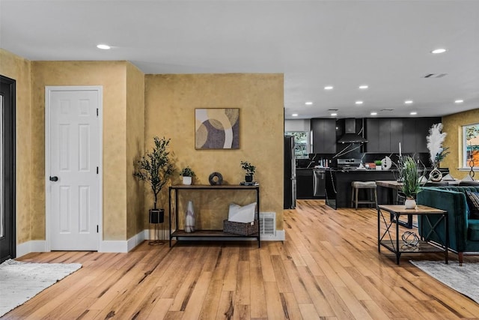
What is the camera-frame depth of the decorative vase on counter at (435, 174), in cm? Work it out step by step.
Edge pixels: (435, 167), (435, 181)
Physical span parallel to the image plane ≈ 24.7 cm
Span in pixels = 181 - 167 = 14 px
Focal length ≈ 340 px
Depth = focal length × physical span / span in pixels = 340 × 24.7 / 14 = 599.9 cm
